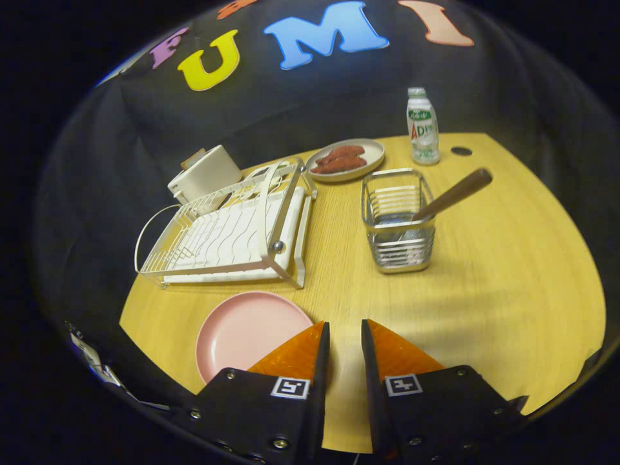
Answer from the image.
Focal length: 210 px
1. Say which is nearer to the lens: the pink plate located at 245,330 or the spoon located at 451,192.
the spoon
